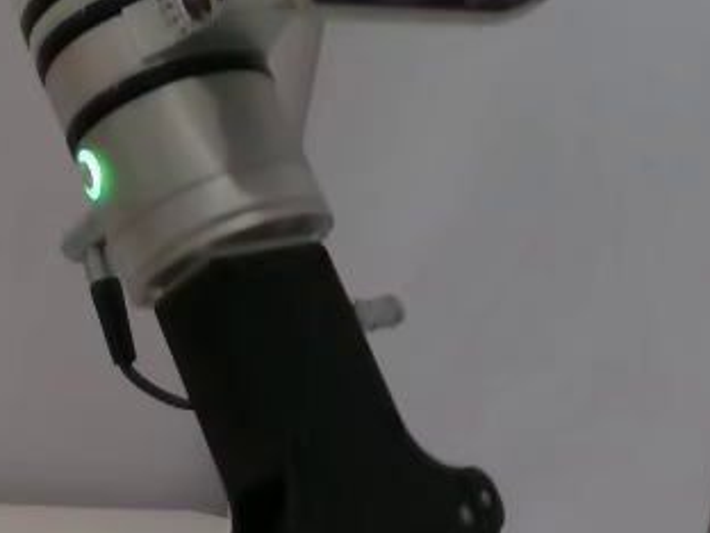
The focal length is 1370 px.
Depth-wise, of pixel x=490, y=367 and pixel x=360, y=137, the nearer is pixel x=490, y=367.
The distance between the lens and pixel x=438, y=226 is 0.727 meters.
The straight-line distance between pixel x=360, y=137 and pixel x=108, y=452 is 0.246 meters.
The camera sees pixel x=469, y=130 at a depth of 0.710 meters.
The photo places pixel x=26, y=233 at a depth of 0.796 meters.
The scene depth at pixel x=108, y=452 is 0.852 meters.
